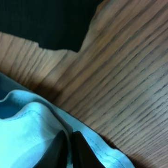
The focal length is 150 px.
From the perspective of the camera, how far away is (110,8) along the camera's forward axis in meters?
0.10

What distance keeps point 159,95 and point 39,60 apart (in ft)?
0.33

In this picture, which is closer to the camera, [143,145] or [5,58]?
[5,58]

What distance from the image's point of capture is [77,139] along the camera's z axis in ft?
0.26

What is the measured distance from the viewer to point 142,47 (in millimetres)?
111

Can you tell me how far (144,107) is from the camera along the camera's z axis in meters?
0.13

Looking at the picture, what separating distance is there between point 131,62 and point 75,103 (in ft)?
0.19

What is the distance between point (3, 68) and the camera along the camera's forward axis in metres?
0.13

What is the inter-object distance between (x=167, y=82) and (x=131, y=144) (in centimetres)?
6.5

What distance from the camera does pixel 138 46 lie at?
11.1 centimetres

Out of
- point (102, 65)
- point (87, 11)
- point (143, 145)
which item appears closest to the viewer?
point (87, 11)

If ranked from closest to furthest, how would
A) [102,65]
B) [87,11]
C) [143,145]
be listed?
[87,11], [102,65], [143,145]

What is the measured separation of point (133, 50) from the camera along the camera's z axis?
0.11 meters

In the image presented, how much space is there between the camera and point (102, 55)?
0.12 metres

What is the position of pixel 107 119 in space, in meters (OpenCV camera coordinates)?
(0.021, 0.032, 0.137)

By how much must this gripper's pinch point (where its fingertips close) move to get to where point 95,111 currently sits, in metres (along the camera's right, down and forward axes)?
(0.019, -0.010, 0.041)

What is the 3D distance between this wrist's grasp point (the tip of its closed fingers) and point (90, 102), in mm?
44

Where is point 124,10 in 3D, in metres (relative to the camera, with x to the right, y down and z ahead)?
(0.026, -0.049, 0.102)

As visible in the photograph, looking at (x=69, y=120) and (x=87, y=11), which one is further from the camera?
(x=69, y=120)

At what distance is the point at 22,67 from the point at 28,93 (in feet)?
0.08

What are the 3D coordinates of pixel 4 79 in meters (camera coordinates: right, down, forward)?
(-0.069, -0.004, 0.126)

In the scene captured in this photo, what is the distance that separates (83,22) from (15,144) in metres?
0.10

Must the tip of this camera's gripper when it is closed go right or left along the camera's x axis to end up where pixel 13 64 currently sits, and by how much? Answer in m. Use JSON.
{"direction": "left", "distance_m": 0.051}

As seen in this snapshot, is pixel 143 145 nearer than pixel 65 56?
No

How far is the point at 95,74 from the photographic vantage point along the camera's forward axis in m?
0.12

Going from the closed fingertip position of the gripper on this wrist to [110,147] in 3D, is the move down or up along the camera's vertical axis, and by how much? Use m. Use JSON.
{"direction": "down", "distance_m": 0.026}

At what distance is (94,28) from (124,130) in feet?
0.30
